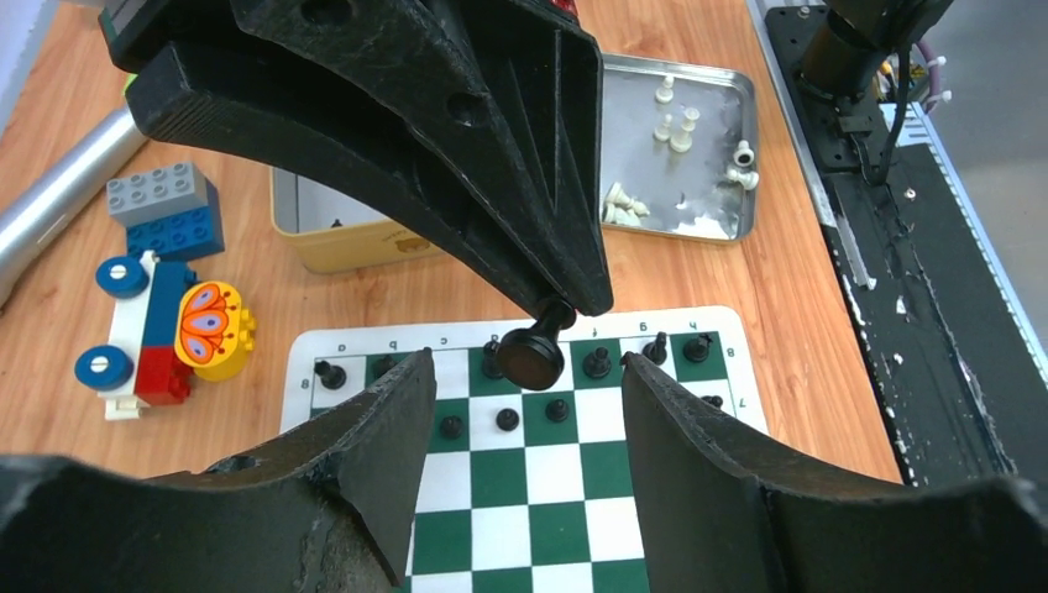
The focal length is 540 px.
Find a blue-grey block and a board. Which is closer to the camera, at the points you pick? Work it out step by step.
Blue-grey block: at (162, 192), depth ≈ 39.8 cm
Board: at (525, 512), depth ≈ 34.6 cm
Compare the depths: 34.6 < 39.8
Answer: board
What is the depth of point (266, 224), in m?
0.436
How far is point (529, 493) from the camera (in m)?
0.351
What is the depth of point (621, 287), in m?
0.414
